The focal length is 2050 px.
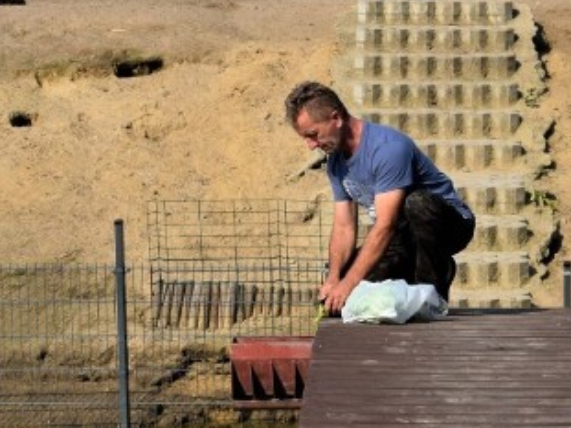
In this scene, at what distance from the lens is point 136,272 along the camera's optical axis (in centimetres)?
2147

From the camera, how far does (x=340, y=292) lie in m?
12.7

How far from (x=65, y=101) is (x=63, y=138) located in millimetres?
977

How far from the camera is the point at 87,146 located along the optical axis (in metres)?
24.2

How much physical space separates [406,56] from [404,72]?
1.26ft

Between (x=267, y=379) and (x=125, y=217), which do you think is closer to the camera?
(x=267, y=379)

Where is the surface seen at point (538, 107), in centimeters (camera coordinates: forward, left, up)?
(2447, -301, 126)

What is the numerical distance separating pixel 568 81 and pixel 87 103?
19.3 feet

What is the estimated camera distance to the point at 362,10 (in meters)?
27.2

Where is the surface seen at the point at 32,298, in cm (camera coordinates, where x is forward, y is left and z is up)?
(2119, 262, -87)

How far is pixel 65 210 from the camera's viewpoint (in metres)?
22.8

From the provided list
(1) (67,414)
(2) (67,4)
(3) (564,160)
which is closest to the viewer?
(1) (67,414)

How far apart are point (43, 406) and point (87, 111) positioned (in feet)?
20.5

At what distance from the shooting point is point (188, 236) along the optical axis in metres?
22.1

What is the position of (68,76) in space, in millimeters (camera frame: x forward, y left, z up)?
(25738, 2714, 1723)

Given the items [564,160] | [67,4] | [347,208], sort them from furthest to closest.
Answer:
1. [67,4]
2. [564,160]
3. [347,208]

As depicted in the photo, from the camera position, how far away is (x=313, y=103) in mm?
11915

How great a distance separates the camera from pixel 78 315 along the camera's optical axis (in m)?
20.9

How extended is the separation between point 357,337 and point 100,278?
366 inches

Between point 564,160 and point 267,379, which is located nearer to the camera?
point 267,379

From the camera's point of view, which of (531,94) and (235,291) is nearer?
(235,291)

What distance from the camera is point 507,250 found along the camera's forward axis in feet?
71.0

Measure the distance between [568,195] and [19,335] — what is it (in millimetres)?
6323
